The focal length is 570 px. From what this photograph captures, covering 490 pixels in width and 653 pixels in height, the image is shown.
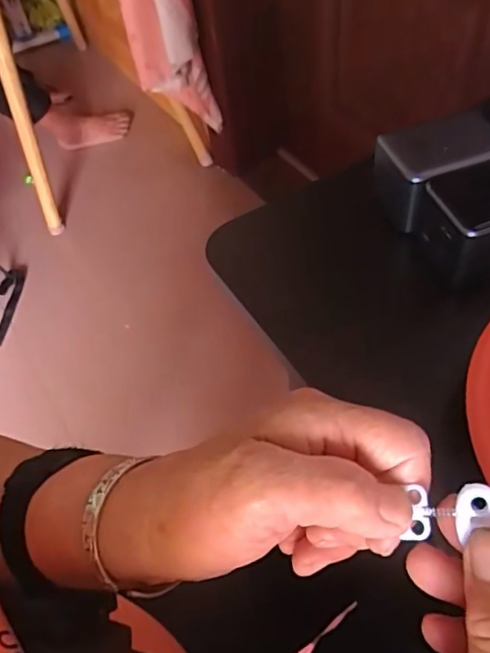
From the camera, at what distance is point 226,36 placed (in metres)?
1.320

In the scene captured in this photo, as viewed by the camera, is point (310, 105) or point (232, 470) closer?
point (232, 470)

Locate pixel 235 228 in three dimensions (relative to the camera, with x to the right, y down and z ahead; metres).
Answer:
(-0.006, -0.069, 0.400)

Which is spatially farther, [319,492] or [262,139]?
[262,139]

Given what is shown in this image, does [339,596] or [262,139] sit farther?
[262,139]

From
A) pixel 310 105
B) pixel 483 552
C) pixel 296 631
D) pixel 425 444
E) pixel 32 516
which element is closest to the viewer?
pixel 483 552

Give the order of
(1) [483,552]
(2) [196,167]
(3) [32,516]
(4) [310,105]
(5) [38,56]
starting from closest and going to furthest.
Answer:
(1) [483,552]
(3) [32,516]
(4) [310,105]
(2) [196,167]
(5) [38,56]

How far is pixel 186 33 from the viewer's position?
122.0 cm

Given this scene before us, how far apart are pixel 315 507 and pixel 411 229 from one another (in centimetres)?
24.6

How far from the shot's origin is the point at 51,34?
225.5 centimetres

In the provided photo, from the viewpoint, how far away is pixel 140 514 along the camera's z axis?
0.211m

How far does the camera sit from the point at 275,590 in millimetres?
453

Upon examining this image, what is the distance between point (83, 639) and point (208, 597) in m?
0.240

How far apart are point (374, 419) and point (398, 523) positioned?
3.6 cm

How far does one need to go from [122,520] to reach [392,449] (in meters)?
0.103

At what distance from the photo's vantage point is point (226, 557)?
0.191 metres

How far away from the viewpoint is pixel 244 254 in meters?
0.406

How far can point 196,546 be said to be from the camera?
19.1cm

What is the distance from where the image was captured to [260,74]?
1.370 m

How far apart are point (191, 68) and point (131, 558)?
4.395 ft

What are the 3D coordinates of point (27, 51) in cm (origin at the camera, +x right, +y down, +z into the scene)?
(-77.8, -99.2, 210.5)

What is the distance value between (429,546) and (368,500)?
3.9 centimetres

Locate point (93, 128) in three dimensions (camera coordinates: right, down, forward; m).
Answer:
(-0.473, -0.625, 1.833)
